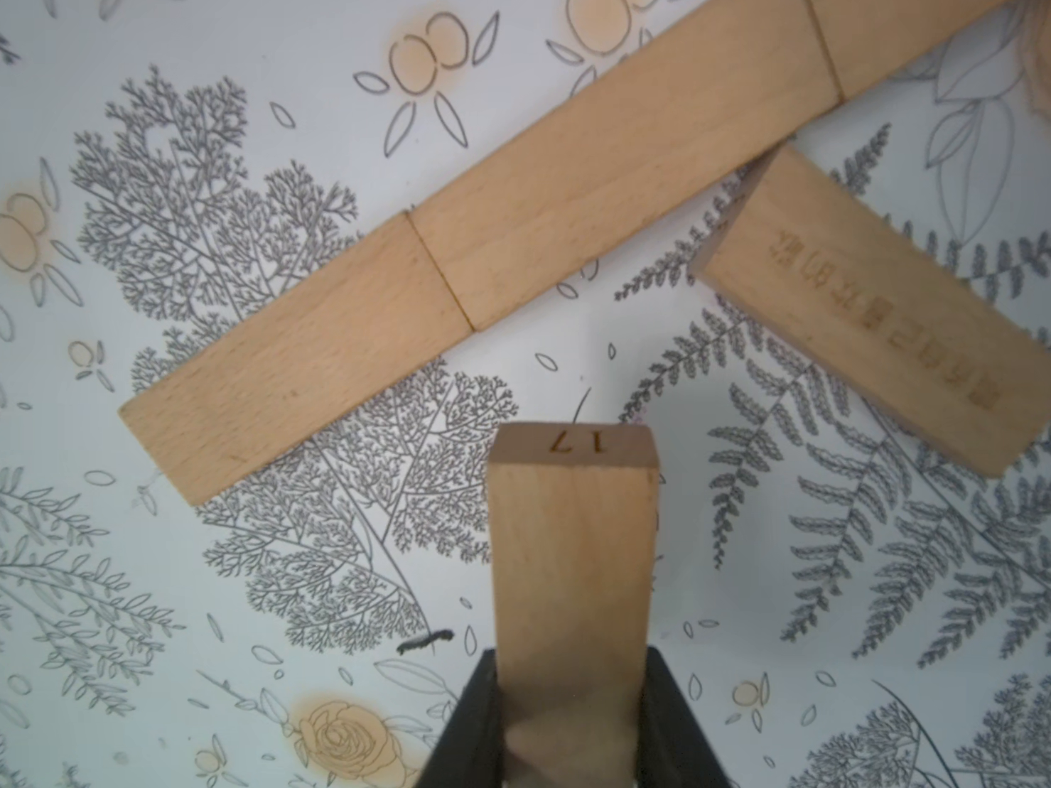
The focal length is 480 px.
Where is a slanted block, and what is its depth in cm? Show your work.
Pixel: (885, 304)
Endpoints: (735, 204), (1033, 440)
Size in pixels = sqrt((1033 - 735)^2 + (440 - 204)^2) = 380 px
Actual size ≈ 7.7 cm
Distance from the camera = focal length * actual size / size in pixels = 480 * 7.7 / 380 = 9.7 cm
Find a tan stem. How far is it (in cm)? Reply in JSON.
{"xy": [540, 215], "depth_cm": 8.8}
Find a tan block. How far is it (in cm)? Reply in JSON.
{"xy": [575, 549], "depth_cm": 7.3}
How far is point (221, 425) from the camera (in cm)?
10.0
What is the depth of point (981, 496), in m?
0.116
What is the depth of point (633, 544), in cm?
7.2
